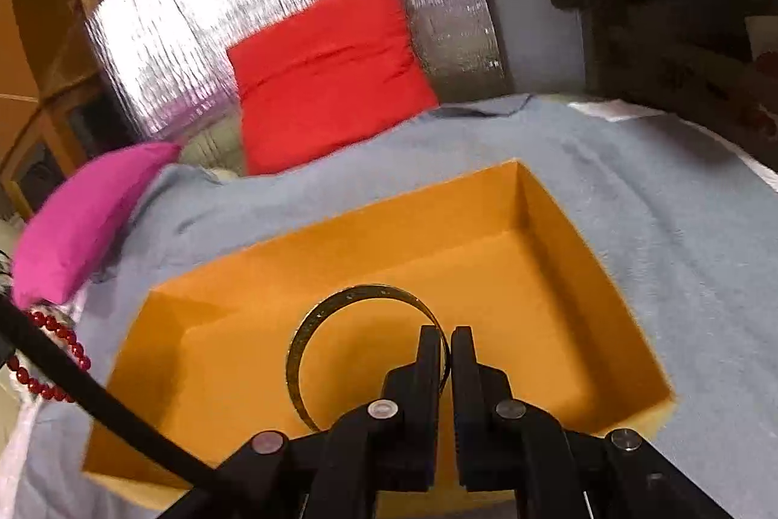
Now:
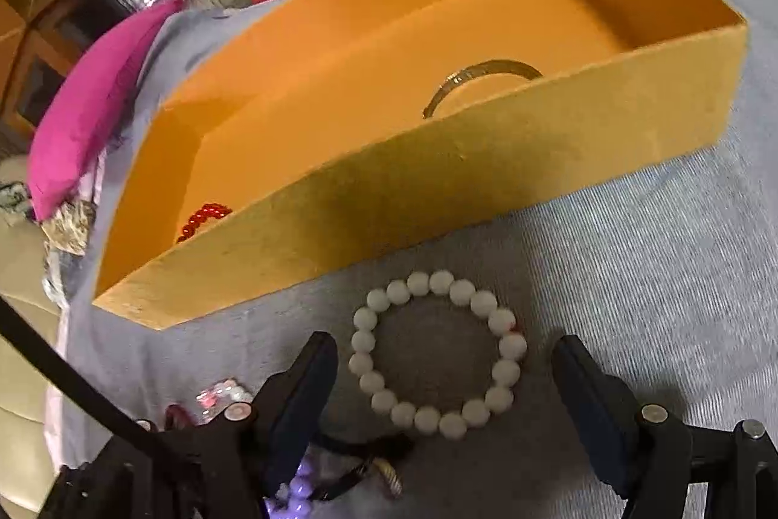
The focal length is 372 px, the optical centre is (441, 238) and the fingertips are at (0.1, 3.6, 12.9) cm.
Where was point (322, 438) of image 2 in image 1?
out of view
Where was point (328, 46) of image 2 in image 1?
[311, 283]
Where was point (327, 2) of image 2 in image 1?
[317, 248]
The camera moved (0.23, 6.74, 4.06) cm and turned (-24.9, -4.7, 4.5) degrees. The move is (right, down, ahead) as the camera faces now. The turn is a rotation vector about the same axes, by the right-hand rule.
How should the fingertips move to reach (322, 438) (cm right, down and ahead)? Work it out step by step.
Same point in image 1: out of view, so can't triangulate
Depth ≈ 12.2 cm
Right of the camera ≈ -4.5 cm
Down from the camera ≈ 7.6 cm
Offset = (right, down, depth) - fingertips = (-4.5, 7.6, 12.2) - (0.1, 3.6, 12.9) = (-4.6, 4.0, -0.7) cm
Would the fingertips close on that exact spot? no
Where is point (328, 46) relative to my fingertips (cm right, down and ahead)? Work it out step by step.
Same point in image 1: (311, 283)
Lens distortion: too large to triangulate
Depth ≈ 25.6 cm
Right of the camera ≈ -8.9 cm
Down from the camera ≈ -15.2 cm
Offset = (right, down, depth) - fingertips = (-8.9, -15.2, 25.6) - (0.1, 3.6, 12.9) = (-9.0, -18.8, 12.7) cm
Would the fingertips close on that exact spot? no
